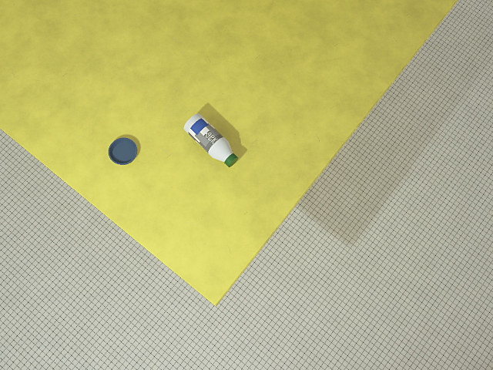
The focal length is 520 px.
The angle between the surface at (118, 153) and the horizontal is 0 degrees.
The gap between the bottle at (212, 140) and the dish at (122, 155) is 11 centimetres.
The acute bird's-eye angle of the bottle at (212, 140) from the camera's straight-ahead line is 47 degrees.
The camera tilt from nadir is 17 degrees.
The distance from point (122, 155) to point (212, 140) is 21 centimetres.
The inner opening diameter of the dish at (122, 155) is 6 centimetres.
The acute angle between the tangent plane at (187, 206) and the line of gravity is 90 degrees.
